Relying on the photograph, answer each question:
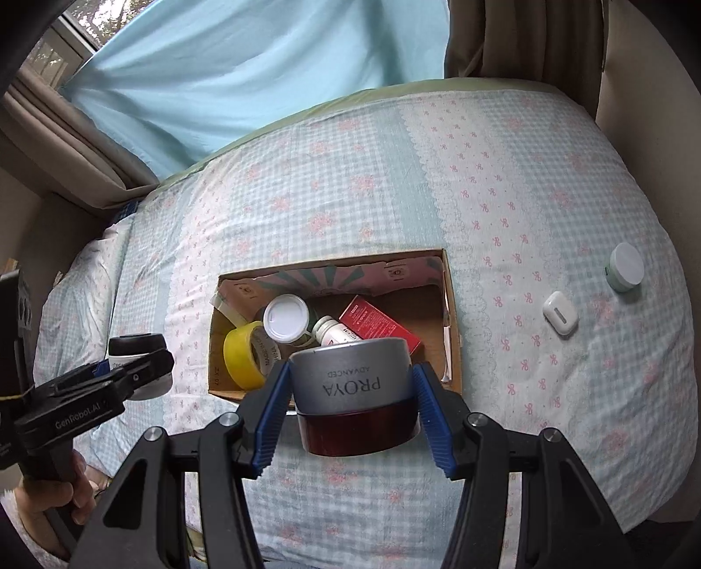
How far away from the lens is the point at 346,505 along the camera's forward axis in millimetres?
298

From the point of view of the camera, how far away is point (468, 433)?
6.7cm

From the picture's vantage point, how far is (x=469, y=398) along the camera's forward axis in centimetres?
30.7

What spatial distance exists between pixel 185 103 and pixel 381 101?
2.381ft

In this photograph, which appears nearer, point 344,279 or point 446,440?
point 446,440

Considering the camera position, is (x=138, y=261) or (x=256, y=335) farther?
(x=138, y=261)

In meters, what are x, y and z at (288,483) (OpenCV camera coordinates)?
(-0.094, 0.282, 0.331)

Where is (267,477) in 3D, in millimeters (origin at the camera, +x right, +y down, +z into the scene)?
(-131, 283, 341)

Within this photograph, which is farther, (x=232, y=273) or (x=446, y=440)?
(x=232, y=273)

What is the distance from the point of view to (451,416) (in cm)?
7.4

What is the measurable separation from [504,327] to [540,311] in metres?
0.062

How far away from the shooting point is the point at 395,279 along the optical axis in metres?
0.342

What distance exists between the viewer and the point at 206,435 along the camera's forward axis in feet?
0.202

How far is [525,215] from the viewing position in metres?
0.344

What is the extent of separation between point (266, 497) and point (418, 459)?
9.93 inches

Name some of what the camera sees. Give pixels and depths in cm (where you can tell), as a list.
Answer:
- Proya jar [355, 394]
- earbud case [560, 313]: 28.0 cm

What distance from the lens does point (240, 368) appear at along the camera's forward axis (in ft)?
1.041

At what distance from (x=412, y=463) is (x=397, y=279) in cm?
24.6
